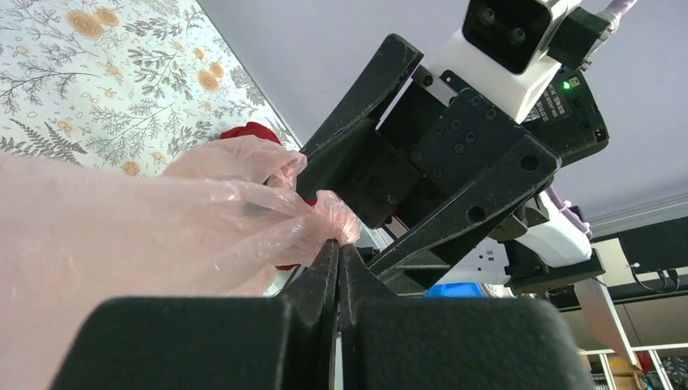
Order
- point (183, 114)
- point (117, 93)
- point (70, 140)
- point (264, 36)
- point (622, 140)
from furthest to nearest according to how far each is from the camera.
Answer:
point (264, 36) → point (622, 140) → point (183, 114) → point (117, 93) → point (70, 140)

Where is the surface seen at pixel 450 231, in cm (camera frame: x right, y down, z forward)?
(4.8, 1.5, 15.8)

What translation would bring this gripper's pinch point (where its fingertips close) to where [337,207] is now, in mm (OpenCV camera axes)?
(-1, -15, 5)

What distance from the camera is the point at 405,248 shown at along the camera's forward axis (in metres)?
0.155

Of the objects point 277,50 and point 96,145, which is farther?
point 277,50

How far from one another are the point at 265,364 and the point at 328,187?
7.26 inches

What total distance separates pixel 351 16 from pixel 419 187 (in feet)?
1.850

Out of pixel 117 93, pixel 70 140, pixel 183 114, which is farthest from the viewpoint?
pixel 183 114

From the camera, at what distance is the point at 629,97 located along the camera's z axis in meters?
0.564

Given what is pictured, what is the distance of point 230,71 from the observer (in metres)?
0.659

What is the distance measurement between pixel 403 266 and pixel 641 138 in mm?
658

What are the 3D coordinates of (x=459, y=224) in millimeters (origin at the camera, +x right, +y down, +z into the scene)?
(52, 12, 158)

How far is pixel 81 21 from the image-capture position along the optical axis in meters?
0.458

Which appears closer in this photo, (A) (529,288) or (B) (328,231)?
(B) (328,231)

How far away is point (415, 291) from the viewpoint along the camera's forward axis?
0.200 metres

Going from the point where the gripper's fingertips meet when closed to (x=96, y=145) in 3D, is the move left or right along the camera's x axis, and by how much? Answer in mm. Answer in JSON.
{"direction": "left", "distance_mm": 301}

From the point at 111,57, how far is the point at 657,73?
80.7 cm

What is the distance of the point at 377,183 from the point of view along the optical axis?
0.211 m

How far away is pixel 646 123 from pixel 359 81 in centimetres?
63.6

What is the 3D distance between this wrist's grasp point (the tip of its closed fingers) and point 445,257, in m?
0.066

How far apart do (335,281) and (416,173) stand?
0.113 metres

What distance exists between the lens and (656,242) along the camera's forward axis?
1010 mm

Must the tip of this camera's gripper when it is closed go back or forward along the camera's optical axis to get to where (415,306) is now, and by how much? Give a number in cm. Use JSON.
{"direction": "back", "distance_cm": 11.5}

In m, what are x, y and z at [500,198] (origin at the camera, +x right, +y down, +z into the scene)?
(0.070, 0.000, 0.157)

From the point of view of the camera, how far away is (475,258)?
50.7 cm

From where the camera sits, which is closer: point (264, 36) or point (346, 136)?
point (346, 136)

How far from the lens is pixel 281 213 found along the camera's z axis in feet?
0.567
